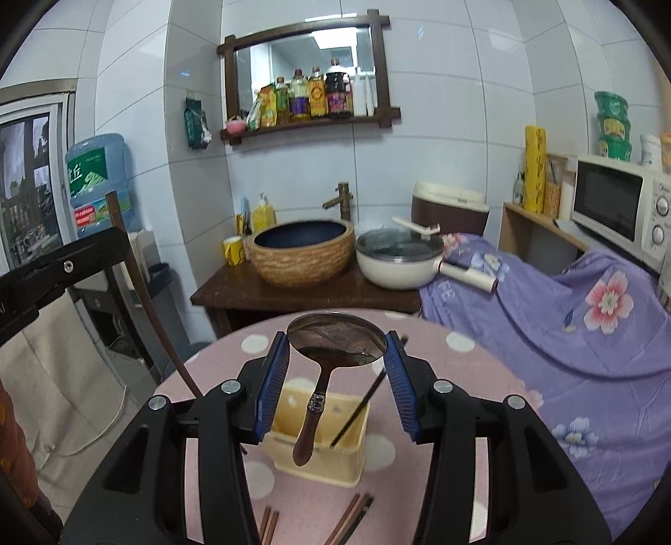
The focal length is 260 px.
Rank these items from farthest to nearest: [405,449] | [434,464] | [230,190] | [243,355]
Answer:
1. [230,190]
2. [243,355]
3. [405,449]
4. [434,464]

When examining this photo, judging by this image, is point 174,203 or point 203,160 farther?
point 203,160

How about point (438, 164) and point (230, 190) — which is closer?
point (438, 164)

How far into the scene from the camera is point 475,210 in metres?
0.807

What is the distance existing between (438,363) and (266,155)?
1.040 metres

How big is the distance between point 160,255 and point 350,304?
2.484 feet

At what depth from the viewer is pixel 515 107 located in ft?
2.562

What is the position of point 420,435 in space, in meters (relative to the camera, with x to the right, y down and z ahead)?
(0.026, 0.050, 0.063)

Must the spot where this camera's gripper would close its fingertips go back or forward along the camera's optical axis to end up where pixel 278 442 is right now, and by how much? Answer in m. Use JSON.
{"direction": "forward", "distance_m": 0.109}

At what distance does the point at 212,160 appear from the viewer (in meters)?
0.950

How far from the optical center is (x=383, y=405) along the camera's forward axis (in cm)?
41.1

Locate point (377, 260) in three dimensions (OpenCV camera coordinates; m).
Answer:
(0.118, -0.028, 0.721)

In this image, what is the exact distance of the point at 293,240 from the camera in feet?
3.409

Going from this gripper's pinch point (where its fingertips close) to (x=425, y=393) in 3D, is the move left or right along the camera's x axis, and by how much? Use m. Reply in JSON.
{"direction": "right", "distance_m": 0.029}

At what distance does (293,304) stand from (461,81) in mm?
1132

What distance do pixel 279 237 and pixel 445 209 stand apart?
0.642 m

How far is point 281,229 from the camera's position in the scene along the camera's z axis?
103.0 cm

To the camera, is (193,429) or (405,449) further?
(405,449)

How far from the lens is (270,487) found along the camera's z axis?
10.75 inches

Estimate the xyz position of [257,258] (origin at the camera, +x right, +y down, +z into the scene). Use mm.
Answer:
(-246, -36, 795)

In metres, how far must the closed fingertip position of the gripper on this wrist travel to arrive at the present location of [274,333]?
0.539

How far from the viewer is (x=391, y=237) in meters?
0.830

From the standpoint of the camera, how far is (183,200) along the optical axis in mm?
791

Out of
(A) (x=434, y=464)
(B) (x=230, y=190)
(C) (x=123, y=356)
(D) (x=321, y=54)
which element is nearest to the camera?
(A) (x=434, y=464)

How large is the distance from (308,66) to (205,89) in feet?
1.511

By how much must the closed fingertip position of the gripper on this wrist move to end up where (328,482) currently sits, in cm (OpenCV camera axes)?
(-1.1, 27.3, 15.3)

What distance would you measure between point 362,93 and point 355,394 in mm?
985
